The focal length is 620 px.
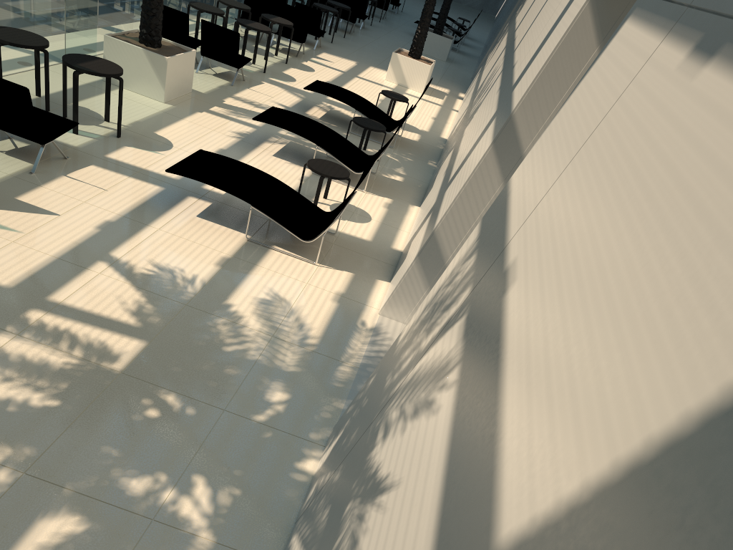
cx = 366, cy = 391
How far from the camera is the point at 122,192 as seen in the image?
6.89 meters

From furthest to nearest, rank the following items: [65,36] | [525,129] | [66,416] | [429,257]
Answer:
1. [65,36]
2. [429,257]
3. [525,129]
4. [66,416]

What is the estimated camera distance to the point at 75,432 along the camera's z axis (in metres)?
4.10

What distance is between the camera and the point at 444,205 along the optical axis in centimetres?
615

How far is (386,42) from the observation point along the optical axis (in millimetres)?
19951

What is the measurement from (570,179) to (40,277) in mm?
4590

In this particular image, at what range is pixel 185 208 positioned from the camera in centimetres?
701

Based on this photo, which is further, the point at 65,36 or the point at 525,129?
the point at 65,36

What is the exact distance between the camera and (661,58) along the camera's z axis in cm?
210

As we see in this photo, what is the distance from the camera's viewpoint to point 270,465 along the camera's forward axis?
437 cm

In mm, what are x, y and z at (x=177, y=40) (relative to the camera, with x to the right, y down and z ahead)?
(-3368, -6237, 11102)

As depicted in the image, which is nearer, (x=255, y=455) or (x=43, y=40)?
(x=255, y=455)

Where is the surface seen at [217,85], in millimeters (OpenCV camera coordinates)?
(-2626, -5401, 11034)

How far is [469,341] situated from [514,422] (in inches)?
34.8

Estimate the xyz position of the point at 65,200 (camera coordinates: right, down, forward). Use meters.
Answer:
(-3.08, -1.95, 6.39)

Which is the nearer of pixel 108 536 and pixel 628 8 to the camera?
pixel 108 536

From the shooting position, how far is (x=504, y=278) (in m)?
2.46

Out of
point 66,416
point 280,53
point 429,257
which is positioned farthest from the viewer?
point 280,53

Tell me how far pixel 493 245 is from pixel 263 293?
3.52 metres

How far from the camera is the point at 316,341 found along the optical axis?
5.71 meters

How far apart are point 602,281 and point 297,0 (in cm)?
2065

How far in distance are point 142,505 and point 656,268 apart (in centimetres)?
332

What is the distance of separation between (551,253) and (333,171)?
6.28m
